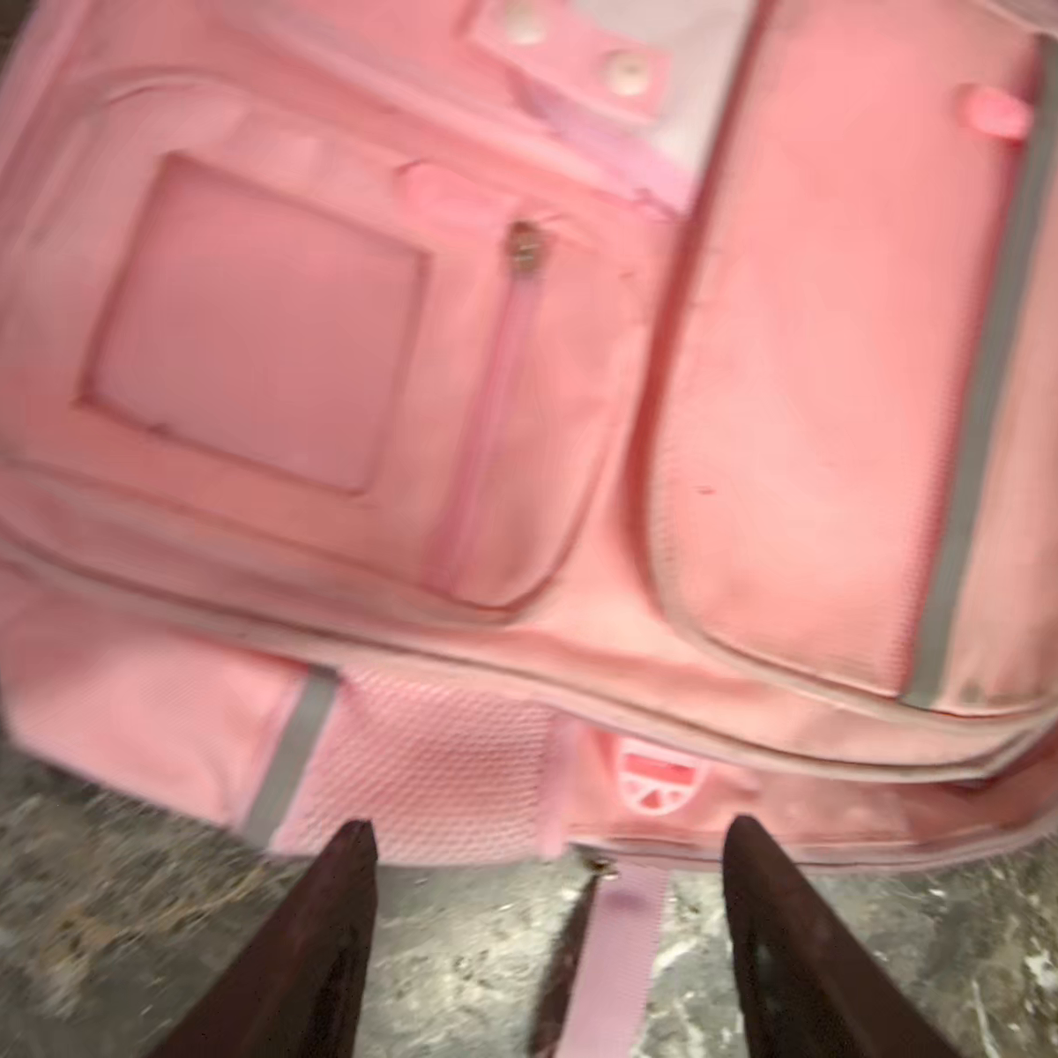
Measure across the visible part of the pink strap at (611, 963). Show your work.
True span ~ 2.9 cm
Endpoints: (579, 956), (653, 974)
Apparent span = sqrt((653 - 579)**2 + (974 - 956)**2) = 76 px
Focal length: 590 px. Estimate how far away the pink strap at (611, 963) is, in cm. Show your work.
Distance = focal length * true span / apparent span = 590 * 2.9 / 76 = 22.5 cm
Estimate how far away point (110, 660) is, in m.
0.160
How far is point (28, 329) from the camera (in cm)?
14.7
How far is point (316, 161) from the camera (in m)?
0.171
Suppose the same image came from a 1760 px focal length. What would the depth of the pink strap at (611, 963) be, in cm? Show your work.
Distance = focal length * true span / apparent span = 1760 * 2.9 / 76 = 67.2 cm
